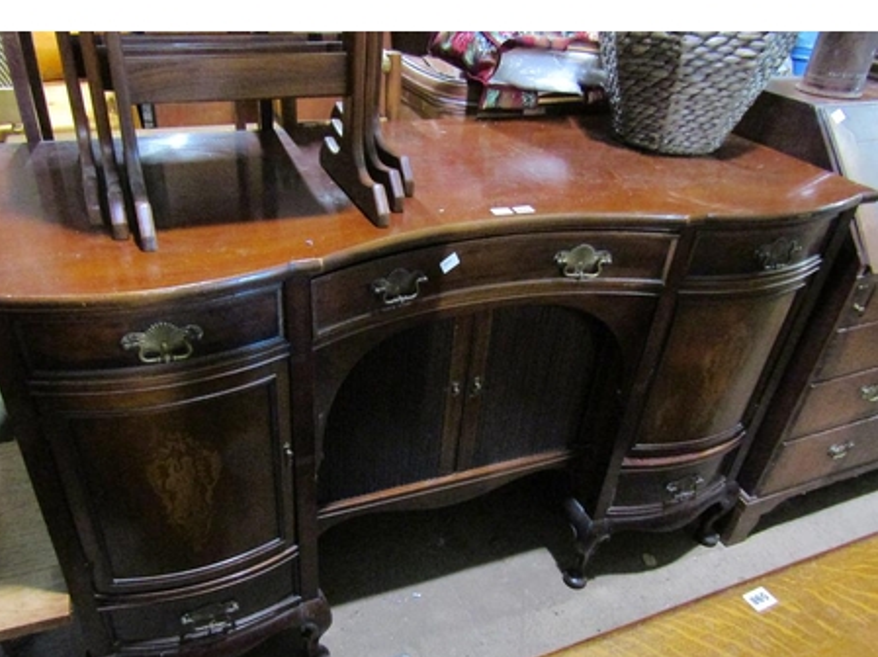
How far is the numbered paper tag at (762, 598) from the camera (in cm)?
98.4
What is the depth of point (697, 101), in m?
1.148
